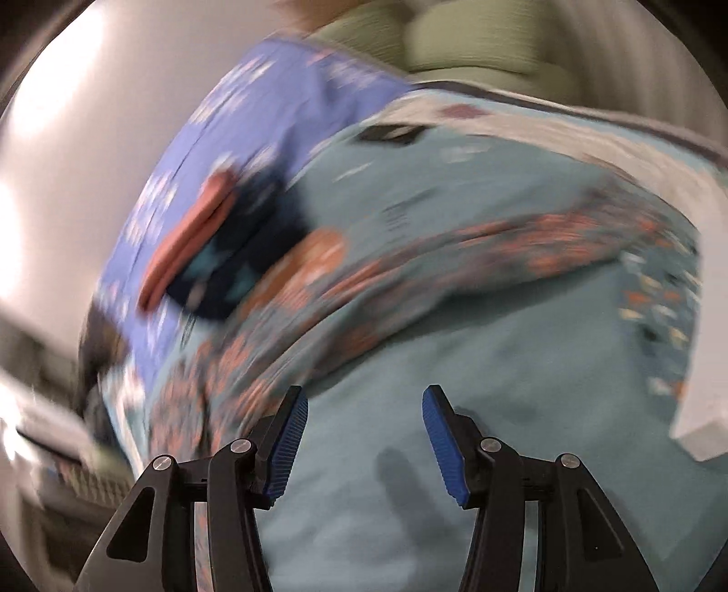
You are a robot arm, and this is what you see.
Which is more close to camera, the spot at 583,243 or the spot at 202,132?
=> Should be the spot at 583,243.
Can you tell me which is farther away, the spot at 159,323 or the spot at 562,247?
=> Farther: the spot at 159,323
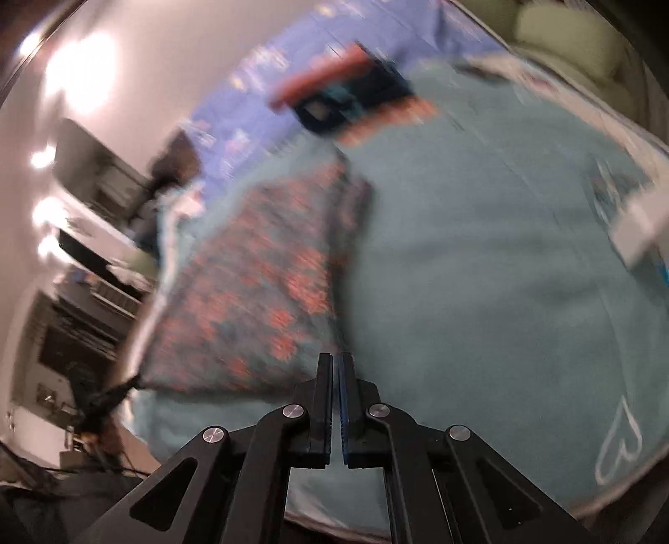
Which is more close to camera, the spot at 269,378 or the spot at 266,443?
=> Should be the spot at 266,443.
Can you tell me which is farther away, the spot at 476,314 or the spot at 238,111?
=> Farther: the spot at 238,111
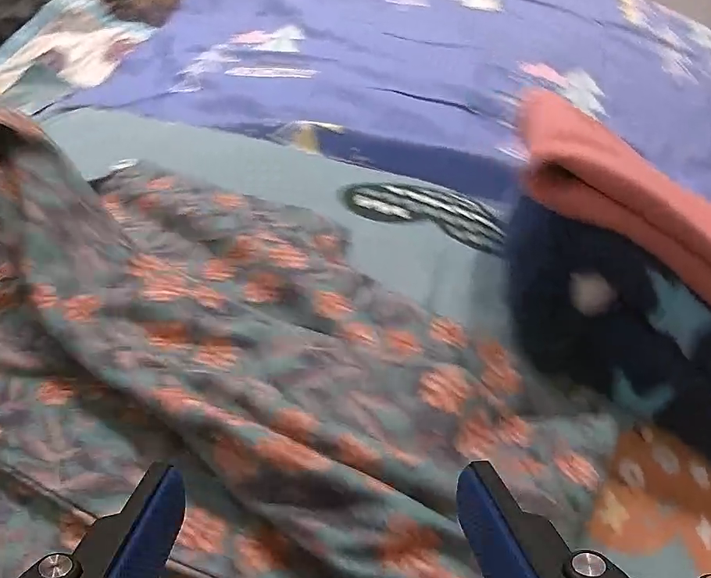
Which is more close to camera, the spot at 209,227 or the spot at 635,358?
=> Should be the spot at 635,358.
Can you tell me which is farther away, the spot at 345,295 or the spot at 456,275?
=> Farther: the spot at 456,275
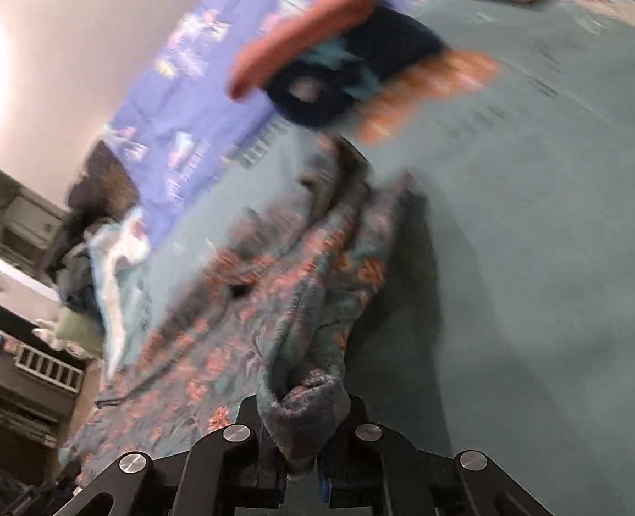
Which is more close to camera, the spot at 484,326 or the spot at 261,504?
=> Should be the spot at 261,504.
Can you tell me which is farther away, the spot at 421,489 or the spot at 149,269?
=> Farther: the spot at 149,269
